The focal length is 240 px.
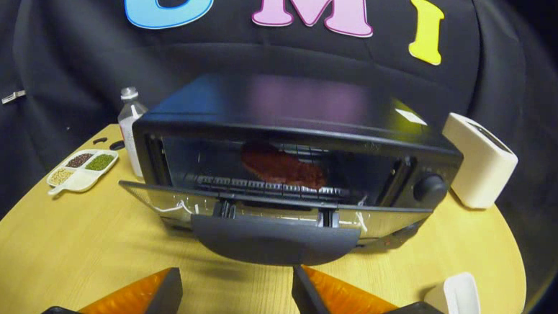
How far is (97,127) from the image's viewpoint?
67.3 centimetres

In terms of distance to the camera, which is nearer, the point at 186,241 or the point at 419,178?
the point at 419,178

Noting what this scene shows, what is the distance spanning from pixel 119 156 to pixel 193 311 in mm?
433

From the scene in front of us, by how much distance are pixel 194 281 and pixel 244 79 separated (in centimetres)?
31.1

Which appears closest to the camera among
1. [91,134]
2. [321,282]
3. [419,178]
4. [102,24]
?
[321,282]

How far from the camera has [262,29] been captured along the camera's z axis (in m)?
0.572

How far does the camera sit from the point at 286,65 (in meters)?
0.636

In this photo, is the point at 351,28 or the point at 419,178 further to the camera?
the point at 351,28

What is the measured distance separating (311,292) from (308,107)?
18.6cm

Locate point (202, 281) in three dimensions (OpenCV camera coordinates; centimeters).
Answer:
(-8.4, 16.7, 22.8)

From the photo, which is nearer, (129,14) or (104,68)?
(129,14)

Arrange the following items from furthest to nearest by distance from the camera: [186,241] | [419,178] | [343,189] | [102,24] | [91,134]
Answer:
1. [91,134]
2. [102,24]
3. [343,189]
4. [186,241]
5. [419,178]

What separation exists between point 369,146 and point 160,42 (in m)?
0.675

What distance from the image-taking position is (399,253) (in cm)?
28.7

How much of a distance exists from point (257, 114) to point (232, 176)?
163 mm

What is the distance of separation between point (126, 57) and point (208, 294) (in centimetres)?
75.6

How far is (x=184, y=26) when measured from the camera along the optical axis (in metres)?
0.542

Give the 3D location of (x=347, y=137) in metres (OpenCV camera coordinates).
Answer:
(0.056, -0.019, 0.187)

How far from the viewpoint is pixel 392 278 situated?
0.249 m

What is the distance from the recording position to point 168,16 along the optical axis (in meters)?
0.513

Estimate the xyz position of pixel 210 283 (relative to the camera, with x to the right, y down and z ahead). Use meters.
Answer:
(-0.074, 0.168, 0.228)

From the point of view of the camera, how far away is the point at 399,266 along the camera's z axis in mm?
268

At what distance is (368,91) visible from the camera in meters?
0.325
